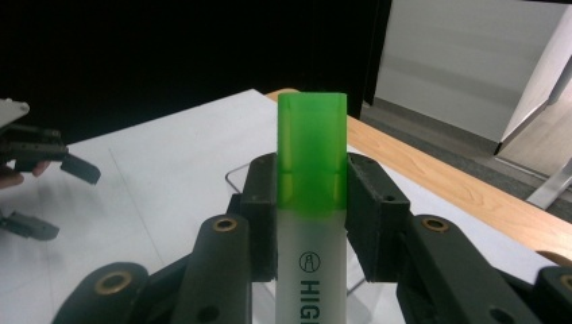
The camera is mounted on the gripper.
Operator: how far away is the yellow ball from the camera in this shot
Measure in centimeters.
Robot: Yellow ball not visible
